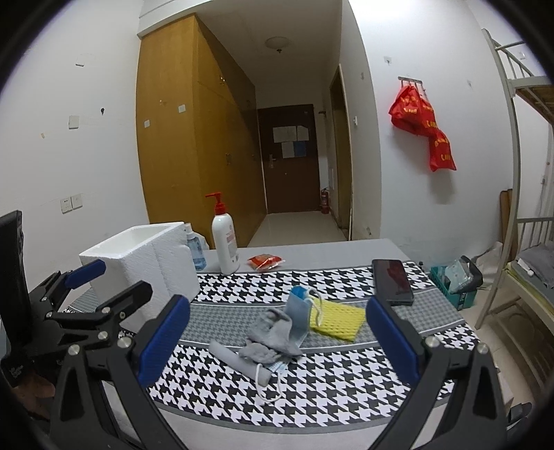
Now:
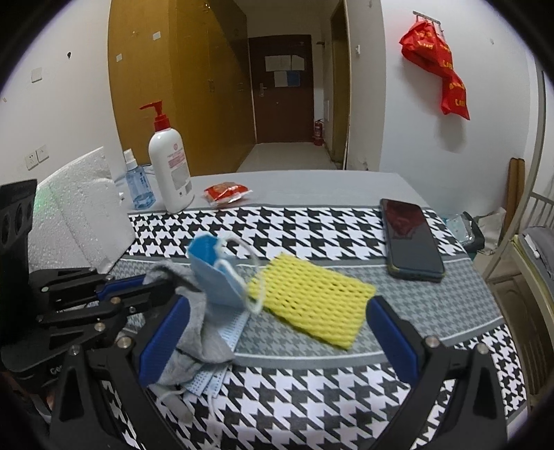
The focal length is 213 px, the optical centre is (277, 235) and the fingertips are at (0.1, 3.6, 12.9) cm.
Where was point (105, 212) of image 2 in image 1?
[185, 269]
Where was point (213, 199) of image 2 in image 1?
[258, 266]
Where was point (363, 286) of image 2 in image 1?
[359, 309]
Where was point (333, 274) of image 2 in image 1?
[342, 305]
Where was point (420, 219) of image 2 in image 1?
[400, 269]
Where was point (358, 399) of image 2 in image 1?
[362, 365]
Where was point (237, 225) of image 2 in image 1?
[278, 283]
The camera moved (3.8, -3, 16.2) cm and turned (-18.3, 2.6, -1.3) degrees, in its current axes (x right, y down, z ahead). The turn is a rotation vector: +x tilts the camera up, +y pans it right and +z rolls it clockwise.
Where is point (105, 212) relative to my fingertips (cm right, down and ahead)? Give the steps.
Same point in image 1: (185, 269)
Lens distortion: too large to triangulate
Depth by eye ≈ 22.5 cm
Right of the camera ≈ -24.1 cm
Down from the camera ≈ -3.3 cm
Offset = (right, down, depth) - fingertips = (-24.1, -3.3, 22.5) - (0.1, 3.6, 12.9) = (-24.2, -6.9, 9.6) cm
If I closed now, would that point be between the fingertips? no
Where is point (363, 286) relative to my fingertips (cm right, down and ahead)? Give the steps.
Same point in image 1: (359, 309)
Lens distortion: too large to triangulate
Depth by eye ≈ 19.0 cm
Right of the camera ≈ 8.3 cm
Down from the camera ≈ 4.9 cm
Offset = (right, down, depth) - fingertips = (8.3, 4.9, 19.0) - (0.1, 3.6, 12.9) = (8.2, 1.3, 6.1) cm
If I closed now, would that point be between the fingertips? no
